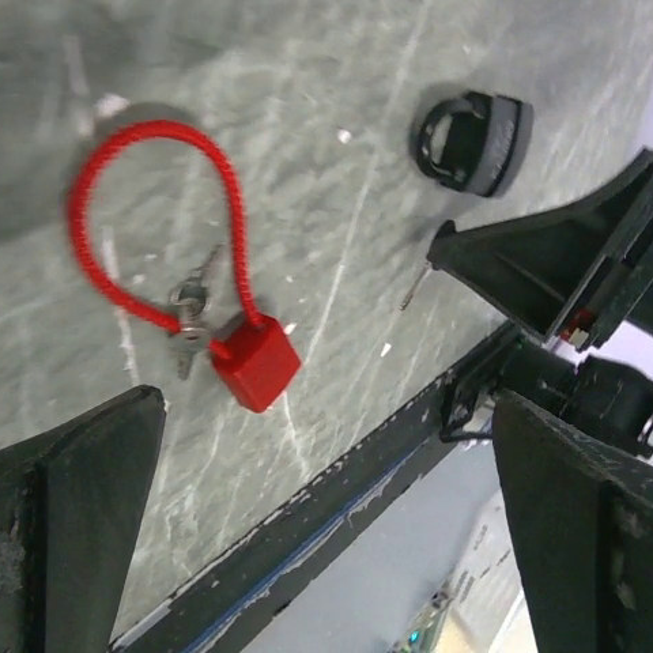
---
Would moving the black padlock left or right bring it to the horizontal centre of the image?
left
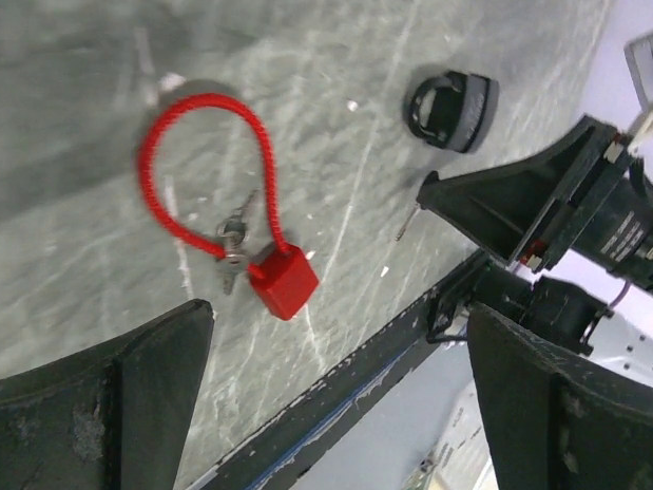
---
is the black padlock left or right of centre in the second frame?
right
